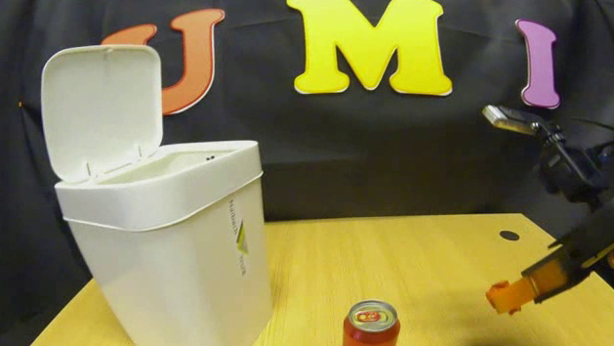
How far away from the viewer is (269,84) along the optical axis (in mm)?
639

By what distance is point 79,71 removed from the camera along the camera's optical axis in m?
0.29

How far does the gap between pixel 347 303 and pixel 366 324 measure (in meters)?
0.19

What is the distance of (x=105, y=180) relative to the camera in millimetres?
331

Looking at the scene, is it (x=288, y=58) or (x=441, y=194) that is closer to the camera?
(x=288, y=58)

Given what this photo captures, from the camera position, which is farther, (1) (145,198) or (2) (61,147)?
(2) (61,147)

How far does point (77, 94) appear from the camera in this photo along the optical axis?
0.29 m

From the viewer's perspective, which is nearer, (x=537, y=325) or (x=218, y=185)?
(x=218, y=185)

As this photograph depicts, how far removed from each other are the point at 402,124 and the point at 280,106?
0.26 metres

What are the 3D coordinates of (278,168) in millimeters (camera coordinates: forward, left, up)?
(683, 61, 12)

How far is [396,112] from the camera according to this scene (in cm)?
65.1

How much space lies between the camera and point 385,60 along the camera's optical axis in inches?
24.41

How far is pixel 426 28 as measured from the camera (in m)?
0.60

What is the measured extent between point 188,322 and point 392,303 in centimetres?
31.3

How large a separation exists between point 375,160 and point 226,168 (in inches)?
17.57

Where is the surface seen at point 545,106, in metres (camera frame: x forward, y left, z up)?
(0.628, -0.605, 0.250)

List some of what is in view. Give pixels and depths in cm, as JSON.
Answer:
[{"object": "red cylindrical pop can", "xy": [369, 343], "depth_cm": 25.8}, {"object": "white plastic desktop garbage bin", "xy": [179, 280], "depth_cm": 25.7}]

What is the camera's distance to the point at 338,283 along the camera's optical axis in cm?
49.7
